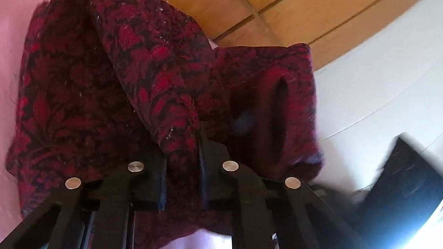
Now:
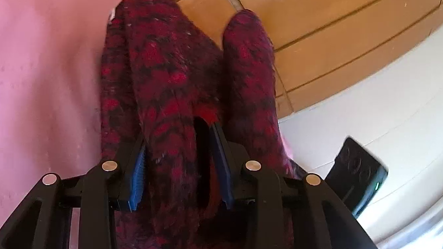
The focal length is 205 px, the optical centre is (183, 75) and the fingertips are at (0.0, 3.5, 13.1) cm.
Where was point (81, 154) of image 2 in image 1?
out of view
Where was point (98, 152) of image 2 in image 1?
[10, 119]
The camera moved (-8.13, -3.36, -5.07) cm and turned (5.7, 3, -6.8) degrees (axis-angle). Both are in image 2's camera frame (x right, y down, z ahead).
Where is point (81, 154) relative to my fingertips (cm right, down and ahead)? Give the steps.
Same point in image 1: out of view, so can't triangulate
Estimated depth ≈ 15.0 cm
Right of the camera ≈ -8.7 cm
Down from the camera ≈ 6.7 cm
From the fingertips = (right, down, depth) − fingertips = (-8.7, 6.7, 15.0) − (0.0, 3.5, 13.1) = (-8.7, 3.2, 1.9) cm
Would the fingertips close on that exact spot? no
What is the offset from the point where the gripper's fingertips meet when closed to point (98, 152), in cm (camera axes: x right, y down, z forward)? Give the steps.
Same point in image 1: (10, 119)
Lens distortion: too large to triangulate
Estimated depth ≈ 16.5 cm
Right of the camera ≈ -7.7 cm
Down from the camera ≈ 6.9 cm
From the fingertips = (right, down, depth) − fingertips = (-7.7, 6.9, 16.5) − (0.0, 3.5, 13.1) = (-7.7, 3.4, 3.4) cm
Would the fingertips close on that exact spot? no
